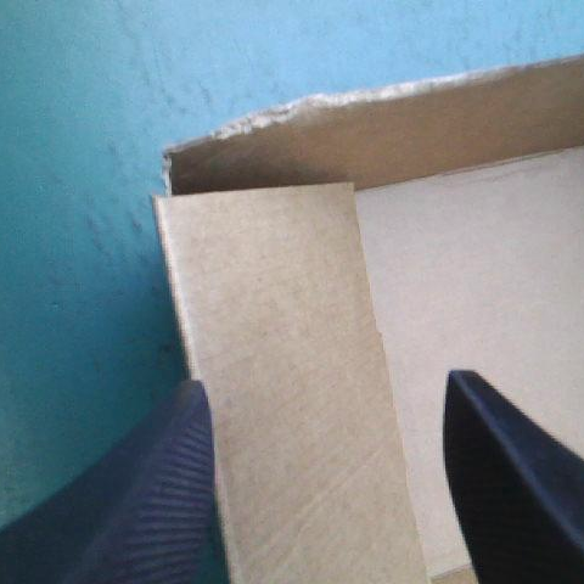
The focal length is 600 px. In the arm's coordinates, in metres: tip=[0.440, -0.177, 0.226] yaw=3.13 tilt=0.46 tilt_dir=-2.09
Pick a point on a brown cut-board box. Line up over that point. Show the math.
Brown cut-board box: at (371, 242)
Spot straight below the gripper: (251, 350)
Error right in the image ≈ 0.052 m
Error up in the image ≈ 0.045 m
Image right, in the arm's axes = (cos(yaw), sin(yaw)) = (cos(3.13), sin(3.13)) = (-1.000, 0.012)
Image up, in the arm's axes = (-sin(yaw), cos(yaw)) = (-0.012, -1.000)
Move = error right × image right + error up × image up = 0.052 × (-1.000, 0.012) + 0.045 × (-0.012, -1.000) = (-0.053, -0.044) m
New position = tip + move = (0.440, -0.177) + (-0.053, -0.044) = (0.387, -0.221) m
Length of the move = √((-0.053)² + (-0.044)²) = 0.069 m
Lined up before moving (within 0.02 m)? 0.069 ≥ 0.02, so no
